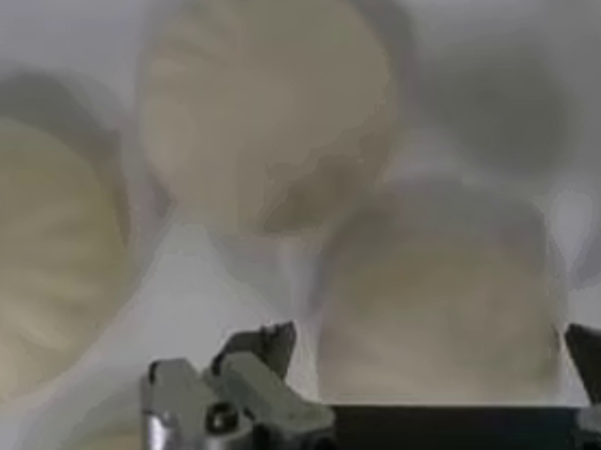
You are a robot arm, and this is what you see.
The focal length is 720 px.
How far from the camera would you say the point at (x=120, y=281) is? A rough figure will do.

I'd say 23 centimetres.

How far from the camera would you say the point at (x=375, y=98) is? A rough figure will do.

I'd say 23 centimetres.

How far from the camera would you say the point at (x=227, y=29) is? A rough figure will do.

I'd say 23 centimetres.

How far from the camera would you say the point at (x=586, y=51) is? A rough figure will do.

I'd say 24 centimetres.

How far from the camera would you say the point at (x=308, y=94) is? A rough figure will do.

I'd say 23 centimetres.

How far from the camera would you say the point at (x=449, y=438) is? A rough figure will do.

I'd say 16 centimetres.

